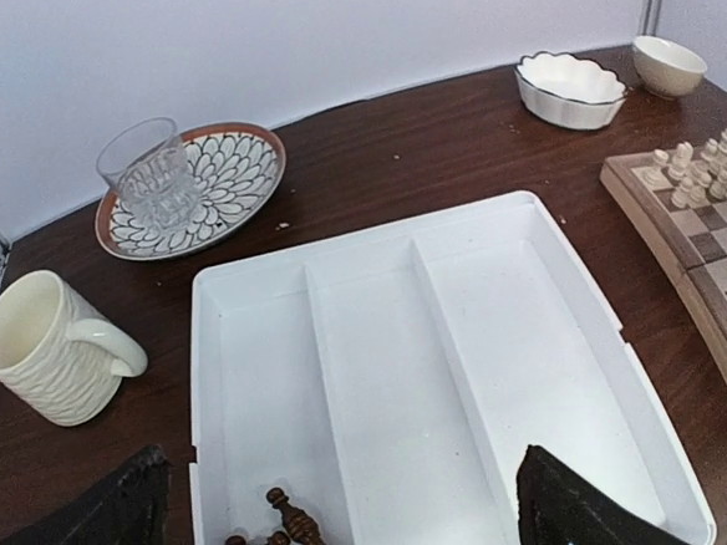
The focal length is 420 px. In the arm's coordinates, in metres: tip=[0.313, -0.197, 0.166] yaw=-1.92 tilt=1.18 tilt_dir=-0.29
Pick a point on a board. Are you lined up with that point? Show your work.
Board: pixel (686, 239)
Where the gripper would land, going straight down: (379, 531)
Offset right in the picture ~ 0.270 m
Offset up in the picture ~ 0.172 m
Picture right, in the arm's axes = (cos(yaw), sin(yaw)) = (cos(-1.92), sin(-1.92)) = (-0.342, -0.940)
Picture up, in the arm's axes = (-sin(yaw), cos(yaw)) = (0.940, -0.342)
Move = offset right * picture right + offset up * picture up = 0.270 * (-0.342, -0.940) + 0.172 * (0.940, -0.342) = (0.069, -0.313) m
New position = tip + move = (0.313, -0.197) + (0.069, -0.313) = (0.382, -0.510) m
Distance to move = sqrt(0.069**2 + (-0.313)**2) = 0.321 m
Lined up (within 0.02 m)? 0.321 >= 0.02, so no
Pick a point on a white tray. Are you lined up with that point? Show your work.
White tray: pixel (382, 367)
Where the gripper would land, going straight down: (379, 531)
Offset right in the picture ~ 0.006 m
Offset up in the picture ~ 0.106 m
Picture right, in the arm's axes = (cos(yaw), sin(yaw)) = (cos(-1.92), sin(-1.92)) = (-0.342, -0.940)
Picture up, in the arm's axes = (-sin(yaw), cos(yaw)) = (0.940, -0.342)
Move = offset right * picture right + offset up * picture up = 0.006 * (-0.342, -0.940) + 0.106 * (0.940, -0.342) = (0.098, -0.042) m
New position = tip + move = (0.313, -0.197) + (0.098, -0.042) = (0.411, -0.239) m
Distance to move = sqrt(0.098**2 + (-0.042)**2) = 0.107 m
Lined up (within 0.02 m)? 0.107 >= 0.02, so no
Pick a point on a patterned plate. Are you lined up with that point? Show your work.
Patterned plate: pixel (235, 159)
Where the gripper would land, going straight down: (379, 531)
Offset right in the picture ~ -0.140 m
Offset up in the picture ~ 0.353 m
Picture right, in the arm's axes = (cos(yaw), sin(yaw)) = (cos(-1.92), sin(-1.92)) = (-0.342, -0.940)
Picture up, in the arm's axes = (-sin(yaw), cos(yaw)) = (0.940, -0.342)
Move = offset right * picture right + offset up * picture up = -0.140 * (-0.342, -0.940) + 0.353 * (0.940, -0.342) = (0.380, 0.011) m
New position = tip + move = (0.313, -0.197) + (0.380, 0.011) = (0.693, -0.186) m
Distance to move = sqrt(0.380**2 + 0.011**2) = 0.380 m
Lined up (within 0.02 m)? 0.380 >= 0.02, so no
